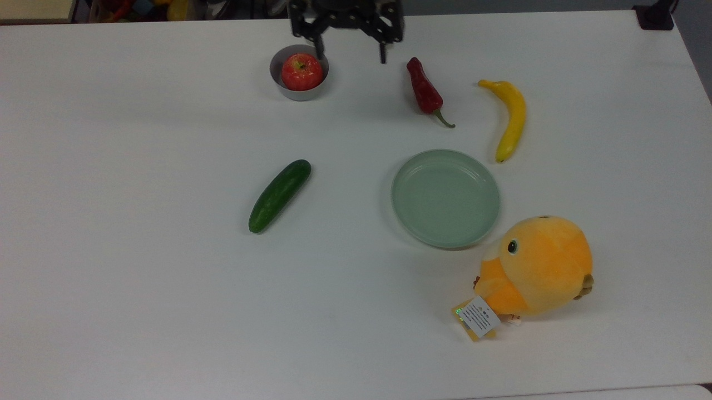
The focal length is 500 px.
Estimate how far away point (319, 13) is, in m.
0.642
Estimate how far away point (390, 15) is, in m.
0.623
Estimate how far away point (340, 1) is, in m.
0.586
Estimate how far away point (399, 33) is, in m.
0.648
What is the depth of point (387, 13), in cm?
62.2
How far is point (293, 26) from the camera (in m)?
0.668
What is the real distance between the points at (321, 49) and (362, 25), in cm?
9.6
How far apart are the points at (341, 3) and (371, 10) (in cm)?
5.0
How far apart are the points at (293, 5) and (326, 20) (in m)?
0.046
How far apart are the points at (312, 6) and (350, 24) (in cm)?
5.3
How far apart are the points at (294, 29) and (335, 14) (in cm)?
7.1
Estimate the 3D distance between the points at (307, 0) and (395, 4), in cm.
11.3
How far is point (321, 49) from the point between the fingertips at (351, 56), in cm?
4.5
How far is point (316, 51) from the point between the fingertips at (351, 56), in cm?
5.2
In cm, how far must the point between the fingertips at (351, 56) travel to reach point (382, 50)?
5.6
